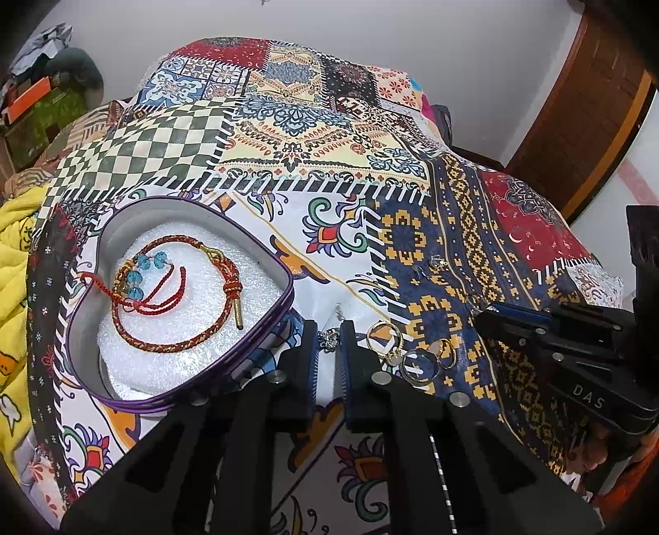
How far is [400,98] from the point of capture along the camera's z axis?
0.550m

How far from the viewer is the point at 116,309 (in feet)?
0.258

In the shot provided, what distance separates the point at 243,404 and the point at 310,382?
2.5 cm

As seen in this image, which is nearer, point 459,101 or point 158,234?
point 158,234

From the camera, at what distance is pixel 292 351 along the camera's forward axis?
96 mm

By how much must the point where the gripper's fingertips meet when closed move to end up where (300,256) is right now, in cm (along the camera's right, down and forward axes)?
(-1.7, -4.0, 1.8)

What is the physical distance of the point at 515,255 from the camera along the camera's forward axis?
0.194 meters

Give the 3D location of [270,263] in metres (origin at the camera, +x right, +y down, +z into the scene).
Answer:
(-0.026, -0.001, 0.109)

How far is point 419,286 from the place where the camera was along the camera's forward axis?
0.161 m

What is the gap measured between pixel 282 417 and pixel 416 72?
1.673m

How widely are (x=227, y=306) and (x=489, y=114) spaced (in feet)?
6.882

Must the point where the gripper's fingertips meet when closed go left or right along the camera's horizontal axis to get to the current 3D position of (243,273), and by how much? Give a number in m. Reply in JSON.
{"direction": "left", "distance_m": 0.039}

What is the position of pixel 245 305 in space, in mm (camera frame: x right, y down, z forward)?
(-35, 17, 101)

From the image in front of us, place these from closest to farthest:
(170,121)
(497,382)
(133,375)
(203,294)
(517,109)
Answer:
1. (133,375)
2. (203,294)
3. (497,382)
4. (170,121)
5. (517,109)

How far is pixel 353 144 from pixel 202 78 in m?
0.438

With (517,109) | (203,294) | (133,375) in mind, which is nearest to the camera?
(133,375)

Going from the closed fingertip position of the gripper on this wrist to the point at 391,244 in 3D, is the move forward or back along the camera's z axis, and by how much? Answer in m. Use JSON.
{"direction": "forward", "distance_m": 0.045}

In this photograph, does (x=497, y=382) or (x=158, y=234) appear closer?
(x=158, y=234)

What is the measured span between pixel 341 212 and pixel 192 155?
0.125 m

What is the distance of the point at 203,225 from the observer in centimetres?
11.5

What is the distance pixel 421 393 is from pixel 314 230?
120 millimetres

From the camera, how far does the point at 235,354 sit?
8.6cm

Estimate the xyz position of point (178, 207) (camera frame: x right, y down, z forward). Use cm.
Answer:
(-7.9, -3.0, 11.2)

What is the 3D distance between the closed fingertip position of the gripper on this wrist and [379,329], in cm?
2.7

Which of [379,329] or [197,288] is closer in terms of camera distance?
[197,288]

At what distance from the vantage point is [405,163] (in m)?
0.199

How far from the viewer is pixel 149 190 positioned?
13.5 centimetres
